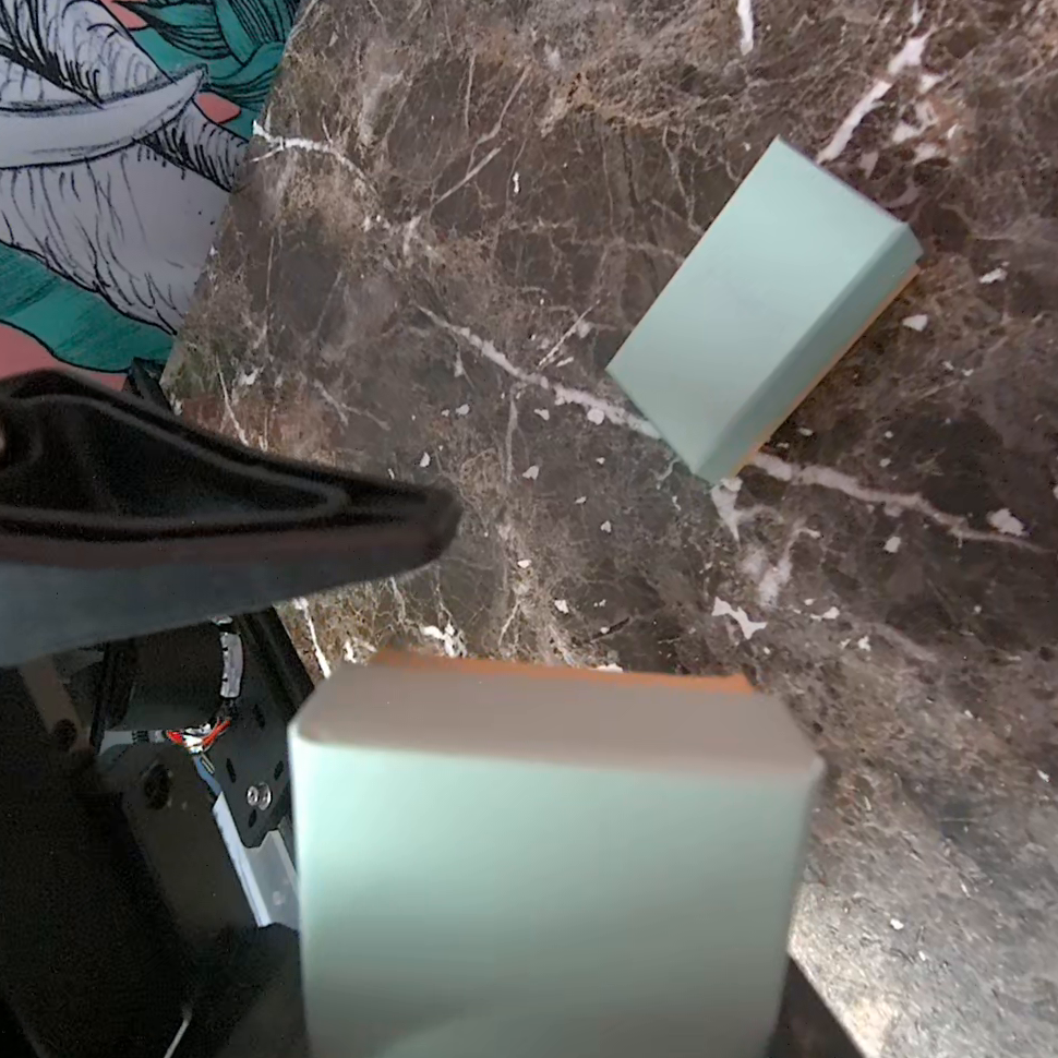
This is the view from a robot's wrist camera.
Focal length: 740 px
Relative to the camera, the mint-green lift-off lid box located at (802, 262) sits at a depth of 0.21 m.
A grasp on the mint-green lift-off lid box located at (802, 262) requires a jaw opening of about 0.05 m.
